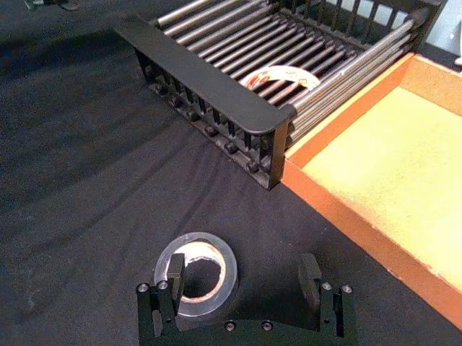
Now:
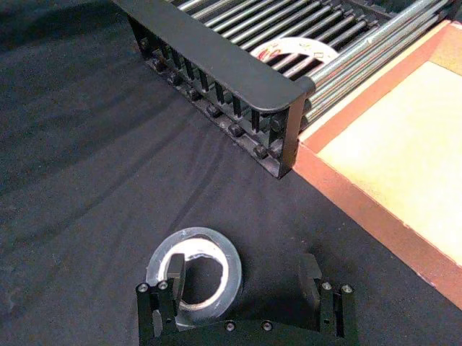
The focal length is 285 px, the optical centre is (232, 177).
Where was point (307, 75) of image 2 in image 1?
[290, 101]
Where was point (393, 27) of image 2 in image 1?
[364, 59]
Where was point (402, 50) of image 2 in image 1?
[373, 78]
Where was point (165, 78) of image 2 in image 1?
[167, 101]
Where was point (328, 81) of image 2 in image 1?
[309, 107]
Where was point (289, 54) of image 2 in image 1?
[277, 80]
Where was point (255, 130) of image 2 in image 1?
[248, 148]
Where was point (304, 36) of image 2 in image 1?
[290, 64]
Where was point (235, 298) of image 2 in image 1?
[232, 291]
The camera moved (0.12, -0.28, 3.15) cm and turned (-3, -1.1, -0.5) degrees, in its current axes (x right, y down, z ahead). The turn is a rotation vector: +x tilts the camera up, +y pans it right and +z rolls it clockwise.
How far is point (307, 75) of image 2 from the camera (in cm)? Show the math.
Same point in image 1: (290, 101)
Lens distortion: small
Corrected for the turn = (290, 101) rotated by (3, 1.1, 0.5) degrees = (297, 85)
Disparity in x = 297 - 307 = -10 px
Pixels from centre = 297 - 232 = 65 px
Depth = (focal length * move right - pixels from centre * move ahead) / disparity = (285 * 0.12 - 65 * 3.15) / (-10) = (34.2 - 204.75) / (-10) = -170.55 / (-10) = 17.1 cm
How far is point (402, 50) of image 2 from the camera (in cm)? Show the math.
Same point in image 1: (373, 78)
Lens distortion: small
Corrected for the turn = (373, 78) rotated by (3, 1.1, 0.5) degrees = (384, 61)
Disparity in x = 384 - 402 = -18 px
Pixels from centre = 384 - 232 = 152 px
Depth = (focal length * move right - pixels from centre * move ahead) / disparity = (285 * 0.12 - 152 * 3.15) / (-18) = (34.2 - 478.8) / (-18) = -444.6 / (-18) = 24.7 cm
